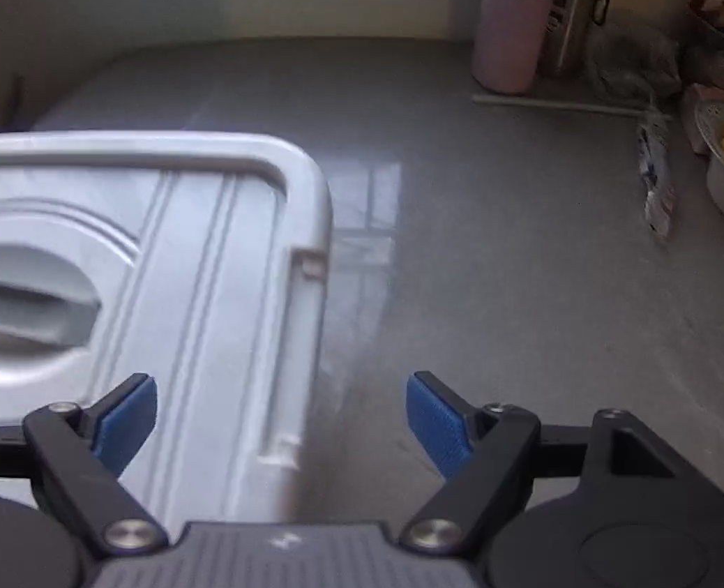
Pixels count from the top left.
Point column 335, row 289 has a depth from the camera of 43 cm.
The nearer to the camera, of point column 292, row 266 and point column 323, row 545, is point column 323, row 545.
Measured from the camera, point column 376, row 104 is 57 cm away.
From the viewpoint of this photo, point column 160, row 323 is 21 cm away.
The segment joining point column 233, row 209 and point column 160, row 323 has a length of 7 cm.
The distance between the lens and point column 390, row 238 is 46 cm.
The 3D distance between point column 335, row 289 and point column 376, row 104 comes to 25 cm.
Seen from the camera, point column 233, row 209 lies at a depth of 24 cm.
